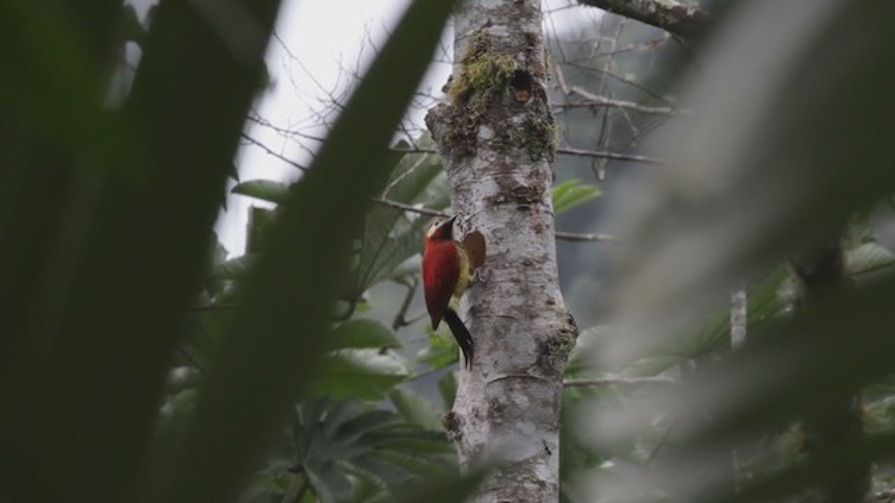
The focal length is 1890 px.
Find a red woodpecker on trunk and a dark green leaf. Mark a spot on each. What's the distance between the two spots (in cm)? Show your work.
Red woodpecker on trunk: at (449, 277), depth ≈ 248.2 cm
Dark green leaf: at (263, 190), depth ≈ 296.7 cm
Gap in the image plane ≈ 31.9 cm
Depth gap = 296.7 - 248.2 = 48.5 cm
Distance = √(gap in the image plane² + depth gap²) = √(31.9² + 48.5²) = 58.1 cm
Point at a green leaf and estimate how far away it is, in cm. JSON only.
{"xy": [358, 373], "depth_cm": 312.7}
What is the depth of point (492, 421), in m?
2.373
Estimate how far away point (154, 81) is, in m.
1.069
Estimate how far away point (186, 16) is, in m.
1.069
